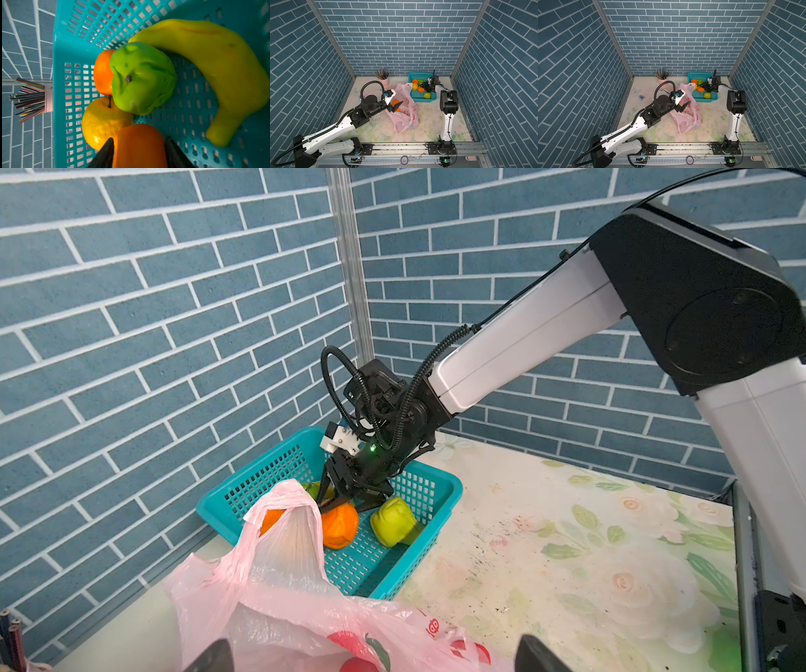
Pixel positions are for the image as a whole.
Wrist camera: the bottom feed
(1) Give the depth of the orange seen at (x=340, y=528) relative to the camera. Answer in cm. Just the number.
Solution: 48.3
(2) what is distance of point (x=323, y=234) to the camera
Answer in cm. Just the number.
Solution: 71.9
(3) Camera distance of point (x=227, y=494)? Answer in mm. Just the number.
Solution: 521
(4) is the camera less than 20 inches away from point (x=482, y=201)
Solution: no
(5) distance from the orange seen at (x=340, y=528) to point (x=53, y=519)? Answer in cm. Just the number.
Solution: 39.8
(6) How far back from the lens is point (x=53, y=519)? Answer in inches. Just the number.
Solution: 15.6
